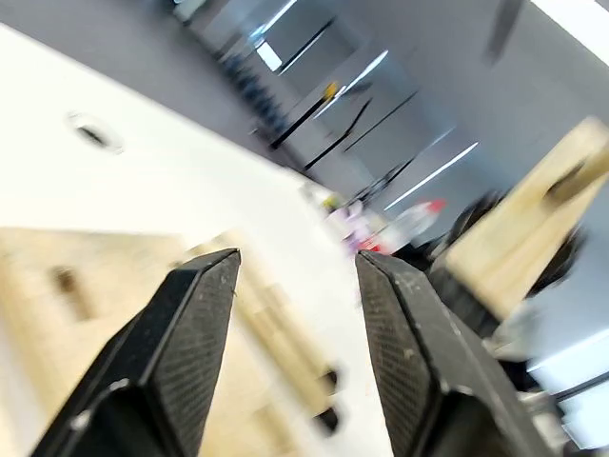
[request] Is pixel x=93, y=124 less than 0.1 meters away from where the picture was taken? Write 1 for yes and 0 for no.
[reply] 0
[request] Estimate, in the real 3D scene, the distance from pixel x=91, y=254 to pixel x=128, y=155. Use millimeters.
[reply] About 202 millimeters.
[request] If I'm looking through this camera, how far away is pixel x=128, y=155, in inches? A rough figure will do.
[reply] Maybe 14 inches.
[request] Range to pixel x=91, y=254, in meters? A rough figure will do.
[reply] The camera is 0.21 meters from pixel x=91, y=254.
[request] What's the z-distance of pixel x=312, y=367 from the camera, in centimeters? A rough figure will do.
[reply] 34 centimeters or so.
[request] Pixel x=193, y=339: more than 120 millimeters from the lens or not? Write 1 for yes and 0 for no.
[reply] 0
